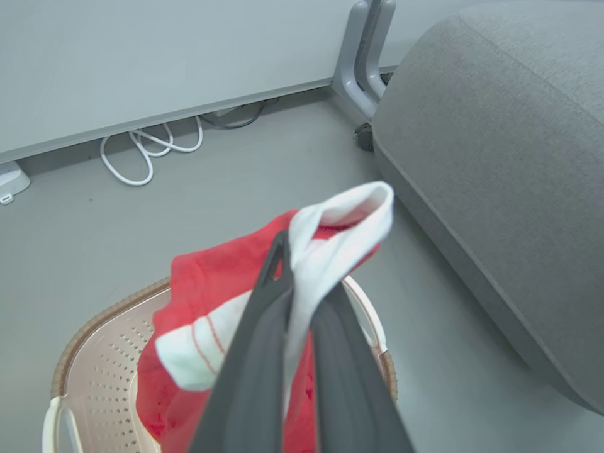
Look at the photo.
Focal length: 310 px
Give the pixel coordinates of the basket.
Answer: (x=91, y=324)
